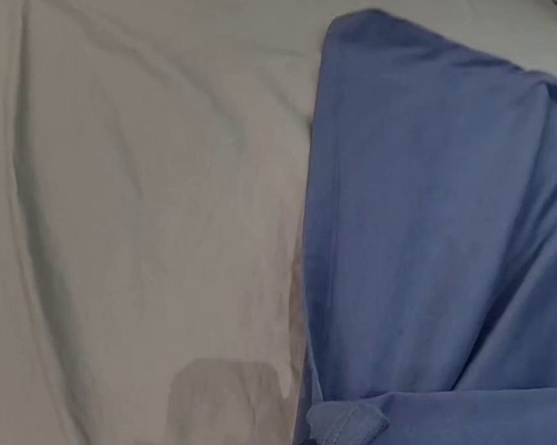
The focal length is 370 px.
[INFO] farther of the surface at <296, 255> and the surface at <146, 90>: The surface at <146, 90>
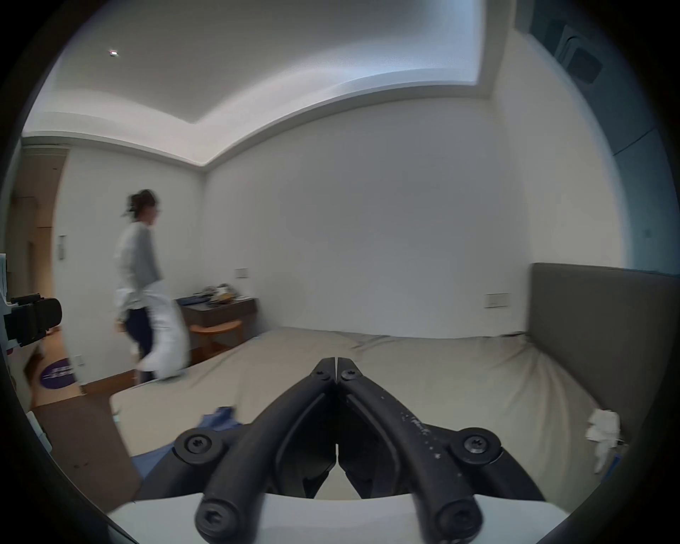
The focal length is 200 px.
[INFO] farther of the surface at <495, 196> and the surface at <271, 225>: The surface at <271, 225>
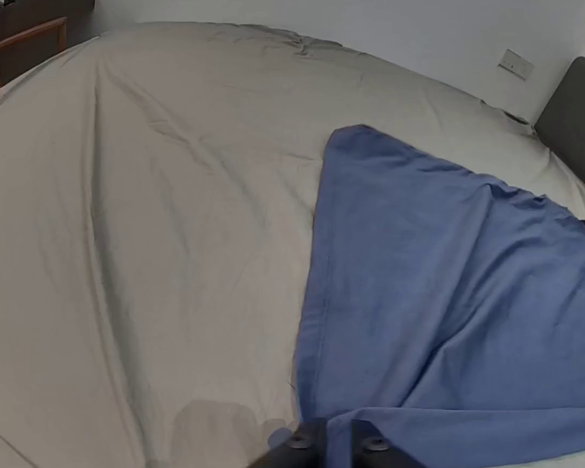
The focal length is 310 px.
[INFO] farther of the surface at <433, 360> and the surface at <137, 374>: The surface at <433, 360>
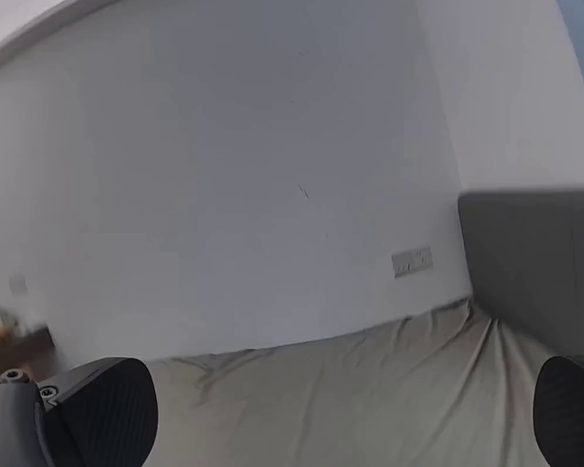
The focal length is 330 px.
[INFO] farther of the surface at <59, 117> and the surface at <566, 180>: The surface at <59, 117>
